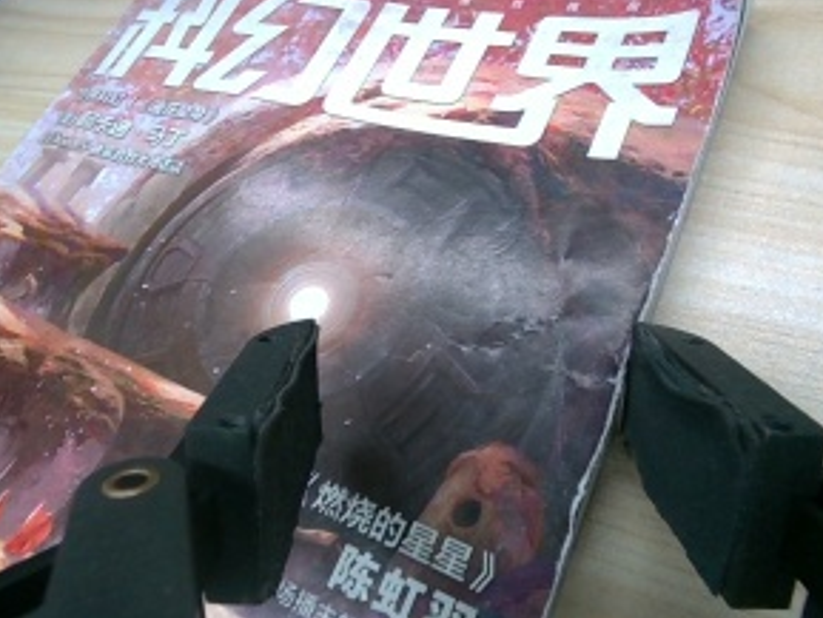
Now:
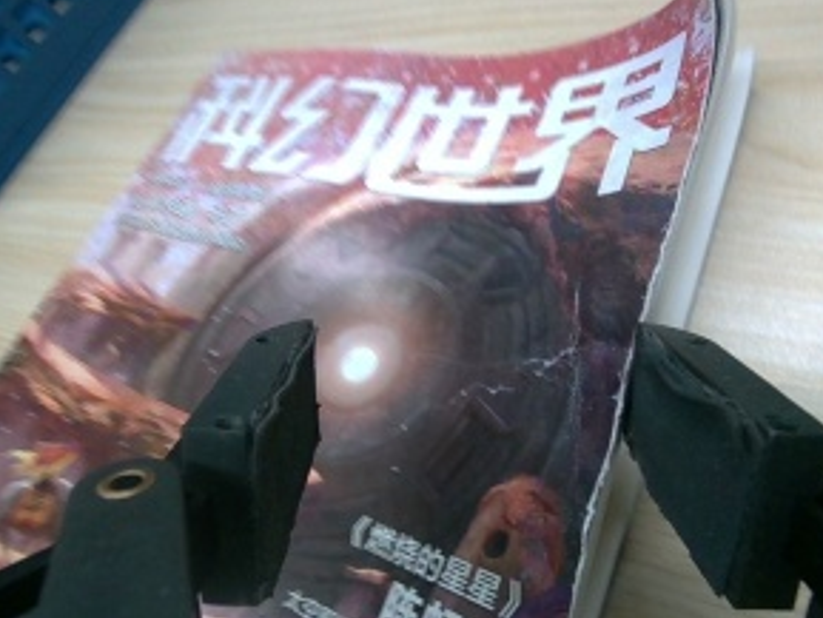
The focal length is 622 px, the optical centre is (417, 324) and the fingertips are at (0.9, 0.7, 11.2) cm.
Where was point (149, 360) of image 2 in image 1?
[72, 292]
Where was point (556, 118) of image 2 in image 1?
[541, 58]
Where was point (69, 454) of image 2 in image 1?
out of view
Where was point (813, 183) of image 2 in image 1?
[806, 128]
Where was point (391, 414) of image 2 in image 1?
[344, 361]
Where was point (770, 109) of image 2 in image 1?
[765, 48]
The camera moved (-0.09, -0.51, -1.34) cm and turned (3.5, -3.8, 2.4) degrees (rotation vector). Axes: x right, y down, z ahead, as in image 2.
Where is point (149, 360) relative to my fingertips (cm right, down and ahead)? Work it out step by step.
In image 1: (72, 292)
Lens distortion: small
Without the rotation = (72, 292) rotated by (-3.5, 3.8, -2.4) degrees = (124, 344)
Parallax in x = 124 - 149 = -25 px
Pixels from centre = 124 - 417 = -293 px
Depth = (focal length * move right - pixels from centre * move ahead) / parallax = (622 * (-0.09) - (-293) * (-1.34)) / (-25) = (-55.98 - 392.62) / (-25) = -448.6 / (-25) = 17.9 cm
Right of the camera = (x - centre x) * depth / focal length = (149 - 417) * 17.9 / 622 = -7.7 cm
Down from the camera = (y - centre y) * depth / focal length = (360 - 324) * 17.9 / 622 = 1.0 cm
From the fingertips = (right, down, depth) - fingertips = (-7.7, 1.0, 17.9) - (0.9, 0.7, 11.2) = (-8.6, 0.3, 6.7) cm
Between the fingers? no
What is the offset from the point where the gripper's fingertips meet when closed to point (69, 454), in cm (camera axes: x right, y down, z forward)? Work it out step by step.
In image 1: out of view, so can't triangulate
Estimated depth ~ 16.7 cm
Right of the camera = (x - centre x) * depth / focal length = (69 - 417) * 16.7 / 622 = -9.3 cm
Down from the camera = (y - centre y) * depth / focal length = (454 - 324) * 16.7 / 622 = 3.5 cm
From the fingertips = (right, down, depth) - fingertips = (-9.3, 3.5, 16.7) - (0.9, 0.7, 11.2) = (-10.2, 2.8, 5.5) cm
Between the fingers? no
